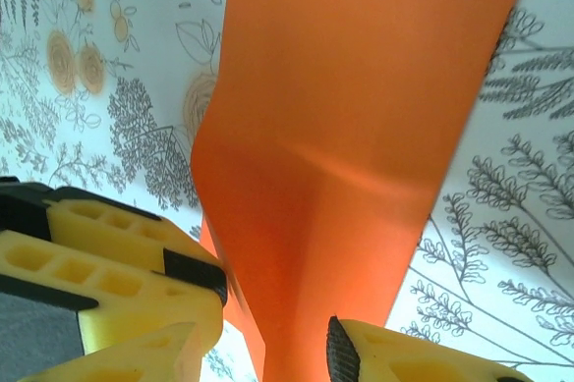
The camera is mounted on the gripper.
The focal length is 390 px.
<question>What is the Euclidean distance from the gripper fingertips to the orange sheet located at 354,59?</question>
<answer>Looks like 8.3 cm.</answer>
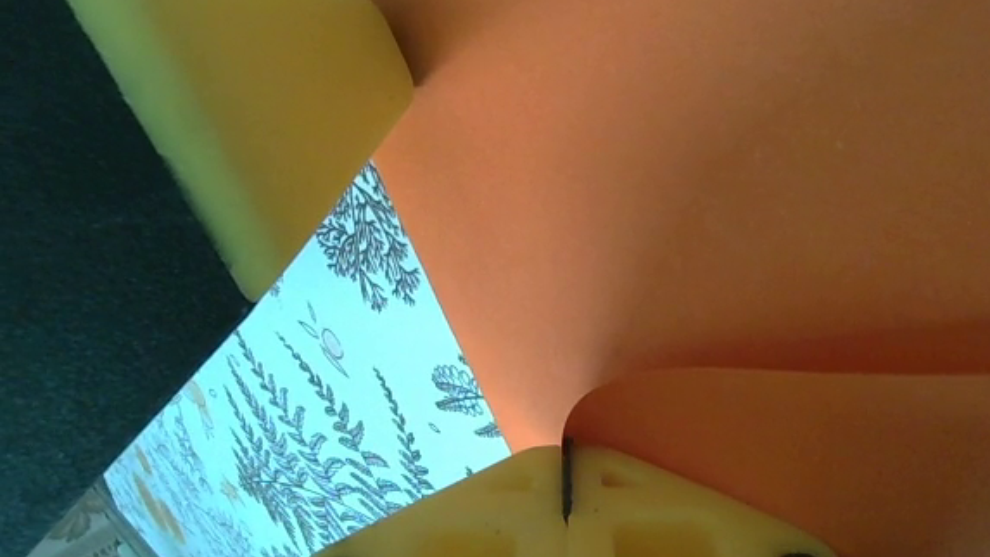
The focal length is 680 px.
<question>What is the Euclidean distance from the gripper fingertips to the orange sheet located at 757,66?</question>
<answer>Looks like 6.1 cm.</answer>
